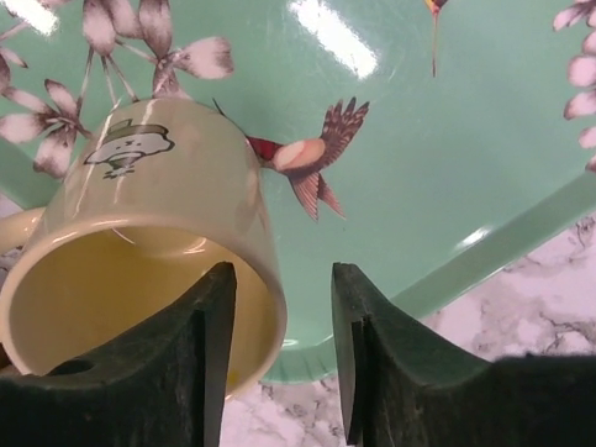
[request] How far does the point at <395, 251> lie from the point of view of this shot?
[reply] 0.260 m.
[request] Depth reading at the point at <413, 348>?
[reply] 0.080 m.
[request] Work out which of the point at <509, 222> and the point at <467, 51> is closer to the camera.
[reply] The point at <467, 51>.
[request] Which has the larger depth value, the point at <539, 47> or the point at <589, 163>?
[reply] The point at <589, 163>.
